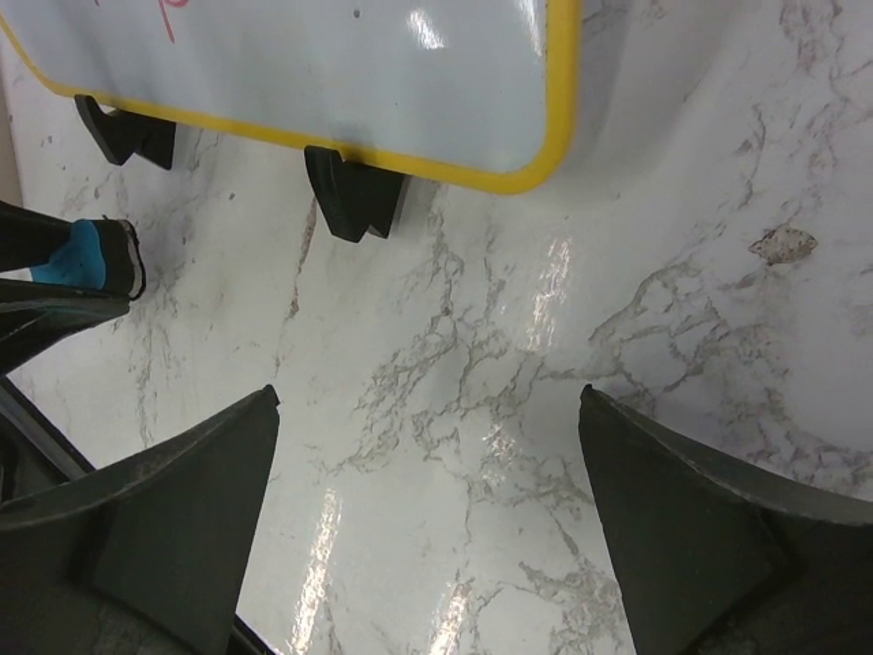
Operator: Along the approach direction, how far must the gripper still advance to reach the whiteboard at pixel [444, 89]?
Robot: The approach-axis offset between the TCP and the whiteboard at pixel [444, 89] is 5.0 centimeters.
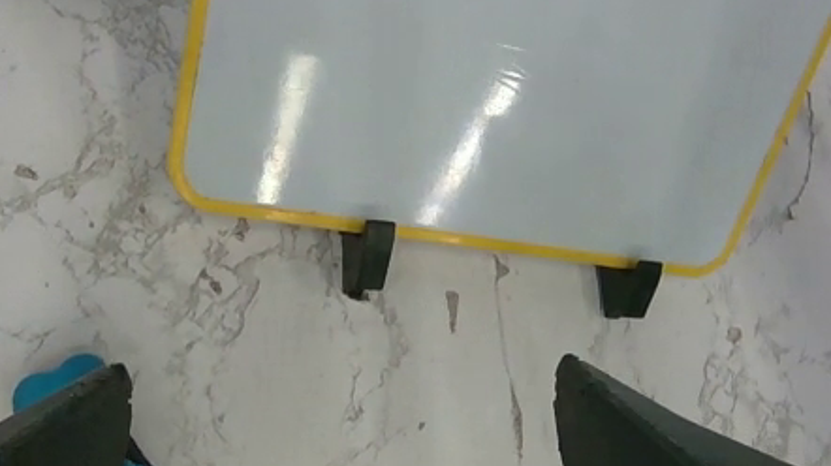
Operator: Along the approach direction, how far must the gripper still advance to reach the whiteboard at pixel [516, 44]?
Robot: The approach-axis offset between the TCP and the whiteboard at pixel [516, 44] is 19.6 centimeters.
